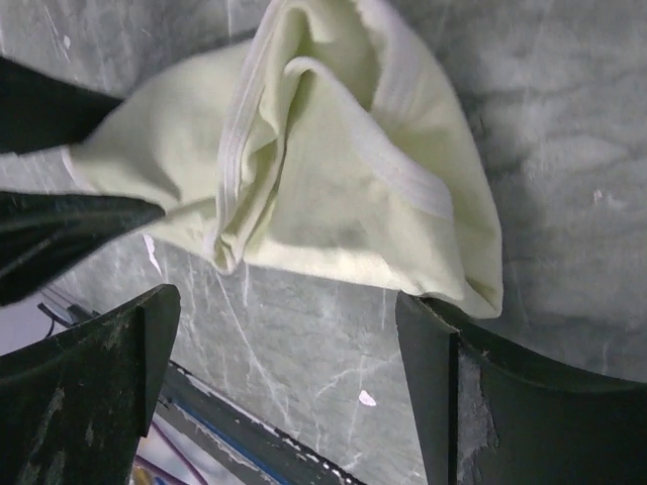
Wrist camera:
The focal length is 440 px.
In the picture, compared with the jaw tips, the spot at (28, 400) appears lower.
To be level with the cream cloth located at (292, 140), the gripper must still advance 1.2 in.
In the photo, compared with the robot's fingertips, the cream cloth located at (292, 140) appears higher.
